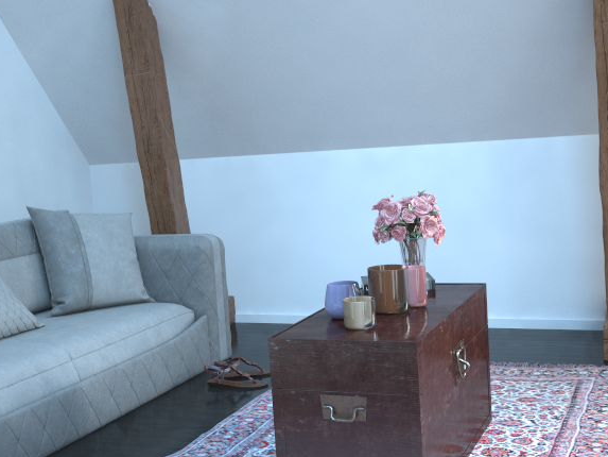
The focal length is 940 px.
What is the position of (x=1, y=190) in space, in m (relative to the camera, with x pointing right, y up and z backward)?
(-1.60, 0.20, -4.91)

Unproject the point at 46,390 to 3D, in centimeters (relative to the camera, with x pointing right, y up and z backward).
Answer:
(-90, -56, -324)

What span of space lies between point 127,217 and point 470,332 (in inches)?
76.1

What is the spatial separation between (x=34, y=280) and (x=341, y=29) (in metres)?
1.83

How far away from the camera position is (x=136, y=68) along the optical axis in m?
4.64

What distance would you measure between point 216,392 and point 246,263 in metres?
1.51

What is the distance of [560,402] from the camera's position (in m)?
3.50

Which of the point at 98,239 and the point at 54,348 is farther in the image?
the point at 98,239

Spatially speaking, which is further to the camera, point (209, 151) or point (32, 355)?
point (209, 151)

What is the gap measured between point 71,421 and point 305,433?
1.10 metres

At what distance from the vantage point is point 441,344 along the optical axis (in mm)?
2708

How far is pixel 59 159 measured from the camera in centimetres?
539

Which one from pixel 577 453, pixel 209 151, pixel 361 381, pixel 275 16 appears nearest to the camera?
pixel 361 381

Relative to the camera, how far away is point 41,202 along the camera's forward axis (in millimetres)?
5225

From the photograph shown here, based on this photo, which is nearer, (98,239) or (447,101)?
(98,239)

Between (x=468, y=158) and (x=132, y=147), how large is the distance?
6.37ft

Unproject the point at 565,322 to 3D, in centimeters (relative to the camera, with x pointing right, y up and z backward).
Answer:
(129, -46, -472)

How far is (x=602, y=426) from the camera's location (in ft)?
10.5

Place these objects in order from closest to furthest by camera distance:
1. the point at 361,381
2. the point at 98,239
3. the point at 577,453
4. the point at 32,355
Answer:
the point at 361,381 < the point at 577,453 < the point at 32,355 < the point at 98,239

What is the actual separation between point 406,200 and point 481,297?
43 cm

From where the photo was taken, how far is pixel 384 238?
3.09 metres

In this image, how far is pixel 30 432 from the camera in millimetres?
3102

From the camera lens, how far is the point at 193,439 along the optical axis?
3312 millimetres
